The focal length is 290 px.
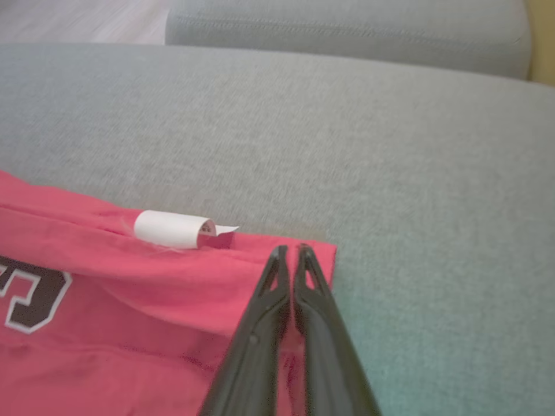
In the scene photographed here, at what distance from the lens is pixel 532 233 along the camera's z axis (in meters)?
0.161

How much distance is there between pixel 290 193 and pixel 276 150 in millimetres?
40

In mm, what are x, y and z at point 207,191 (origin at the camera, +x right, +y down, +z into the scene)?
(-46, -11, 192)

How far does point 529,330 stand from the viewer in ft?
0.433

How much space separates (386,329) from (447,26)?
39.9 cm

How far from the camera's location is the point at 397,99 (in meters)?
0.239

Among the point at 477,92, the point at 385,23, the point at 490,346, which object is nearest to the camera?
the point at 490,346

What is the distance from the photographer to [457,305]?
0.141 metres

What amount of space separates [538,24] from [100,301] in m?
0.597

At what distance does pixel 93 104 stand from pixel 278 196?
0.195 metres

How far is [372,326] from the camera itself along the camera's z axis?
0.455ft

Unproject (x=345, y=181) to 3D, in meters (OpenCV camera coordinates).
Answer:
(0.045, -0.018, 0.189)

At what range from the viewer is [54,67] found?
12.20 inches

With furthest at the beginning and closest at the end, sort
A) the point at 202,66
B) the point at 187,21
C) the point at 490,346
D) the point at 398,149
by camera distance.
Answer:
the point at 187,21 > the point at 202,66 > the point at 398,149 > the point at 490,346

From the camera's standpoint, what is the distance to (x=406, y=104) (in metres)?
0.234

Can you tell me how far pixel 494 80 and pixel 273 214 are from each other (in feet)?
0.859

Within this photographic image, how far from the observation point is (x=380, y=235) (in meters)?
0.166

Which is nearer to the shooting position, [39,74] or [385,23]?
[39,74]

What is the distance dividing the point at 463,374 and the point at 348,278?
0.229 ft

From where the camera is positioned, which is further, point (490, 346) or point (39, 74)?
point (39, 74)

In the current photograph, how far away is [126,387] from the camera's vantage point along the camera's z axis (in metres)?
0.124

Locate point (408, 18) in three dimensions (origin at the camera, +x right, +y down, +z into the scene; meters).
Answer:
(0.167, -0.241, 0.369)
